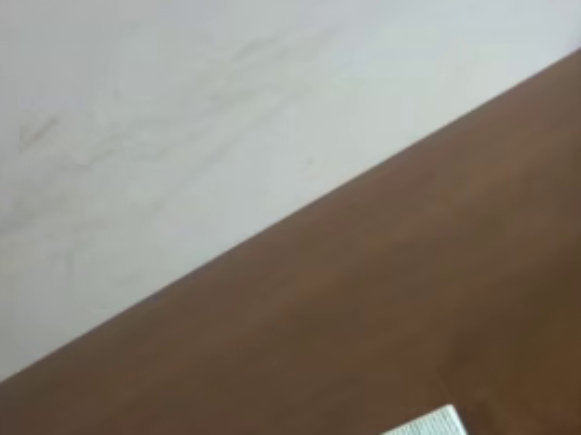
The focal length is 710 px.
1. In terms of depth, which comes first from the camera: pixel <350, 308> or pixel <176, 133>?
Pixel <350, 308> is the nearer one.
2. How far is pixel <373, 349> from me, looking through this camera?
I'd estimate 414 mm.
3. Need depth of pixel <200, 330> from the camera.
Roughly 537 mm.
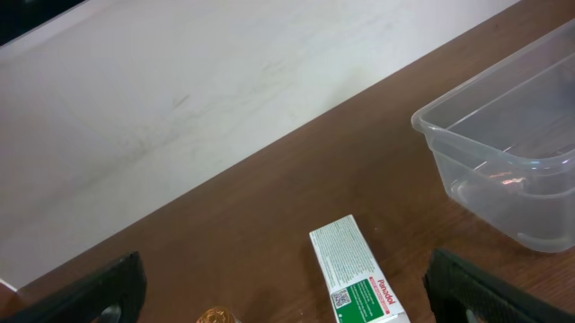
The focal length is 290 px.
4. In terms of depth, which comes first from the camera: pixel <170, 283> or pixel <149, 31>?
Pixel <170, 283> is the nearer one.
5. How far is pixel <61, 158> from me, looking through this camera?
I'd estimate 553 mm.
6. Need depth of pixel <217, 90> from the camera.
Roughly 571 mm.
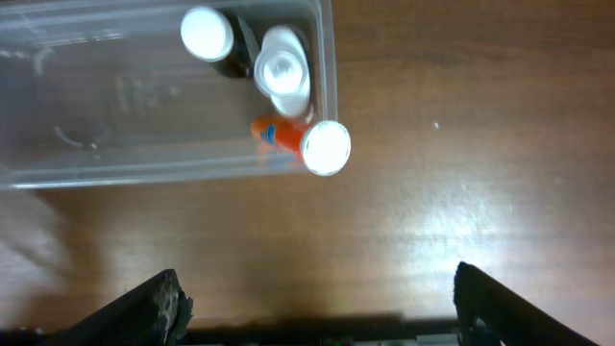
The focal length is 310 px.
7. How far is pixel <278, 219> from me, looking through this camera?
I'd estimate 366 mm.
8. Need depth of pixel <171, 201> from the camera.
Roughly 364 mm.
